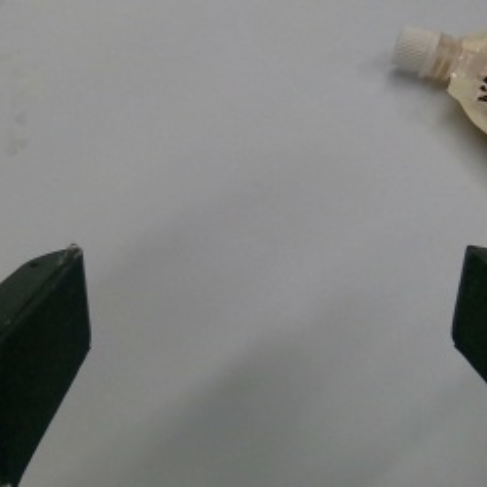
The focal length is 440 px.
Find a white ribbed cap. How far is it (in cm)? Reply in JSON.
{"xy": [419, 41], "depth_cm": 19.9}
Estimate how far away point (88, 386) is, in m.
0.149
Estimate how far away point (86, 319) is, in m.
0.097
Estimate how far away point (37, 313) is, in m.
0.076
